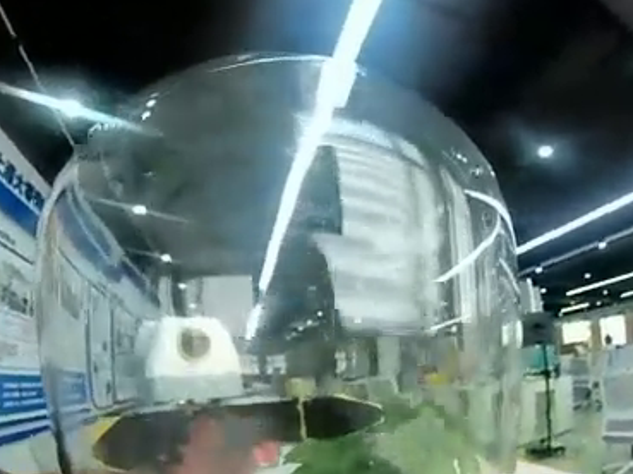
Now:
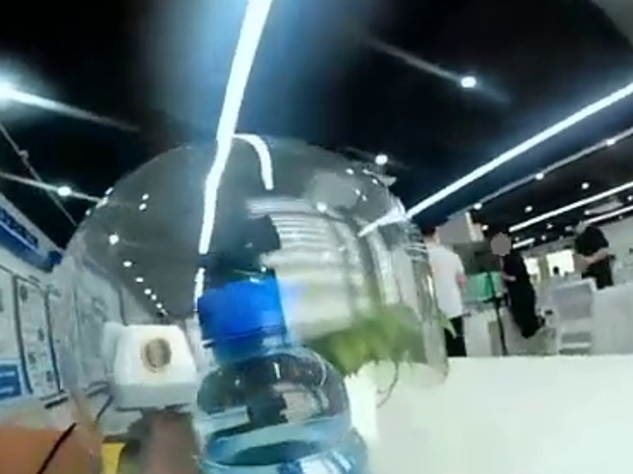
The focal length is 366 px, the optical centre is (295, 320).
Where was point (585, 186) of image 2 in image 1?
out of view
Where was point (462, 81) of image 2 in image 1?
[535, 147]
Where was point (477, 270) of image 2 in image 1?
[533, 342]
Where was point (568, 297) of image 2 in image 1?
[619, 383]
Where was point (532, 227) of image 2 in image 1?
[588, 293]
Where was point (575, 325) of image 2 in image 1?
[622, 412]
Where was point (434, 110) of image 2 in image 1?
[506, 175]
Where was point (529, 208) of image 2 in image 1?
[587, 275]
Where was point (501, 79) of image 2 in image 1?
[573, 148]
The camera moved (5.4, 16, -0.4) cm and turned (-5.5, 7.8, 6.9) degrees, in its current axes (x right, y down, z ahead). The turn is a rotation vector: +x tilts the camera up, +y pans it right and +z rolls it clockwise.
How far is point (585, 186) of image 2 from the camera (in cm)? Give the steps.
Same point in image 1: out of view, so can't triangulate
Depth: about 358.5 cm
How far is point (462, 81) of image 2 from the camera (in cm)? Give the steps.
Same point in image 1: (535, 147)
Lens distortion: too large to triangulate
Depth: about 234.1 cm
